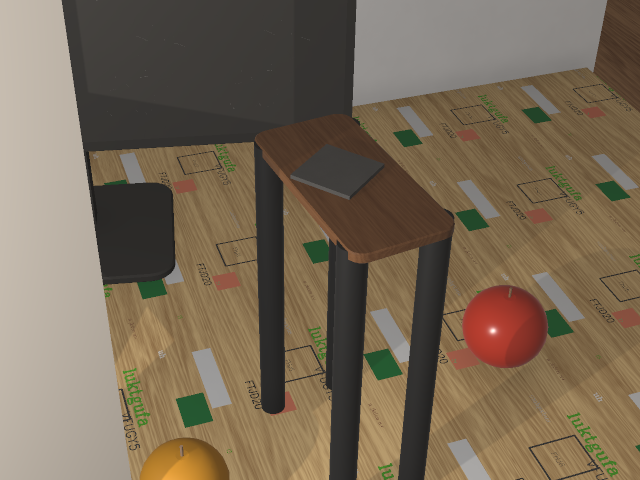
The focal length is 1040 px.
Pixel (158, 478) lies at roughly 78.4 centimetres from the camera.
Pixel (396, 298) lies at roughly 104.3 centimetres from the camera.
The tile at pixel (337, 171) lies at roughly 72.2 centimetres from the camera.
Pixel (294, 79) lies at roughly 102.9 centimetres from the camera.
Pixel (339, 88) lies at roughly 104.2 centimetres from the camera.
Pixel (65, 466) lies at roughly 70.6 centimetres from the camera.
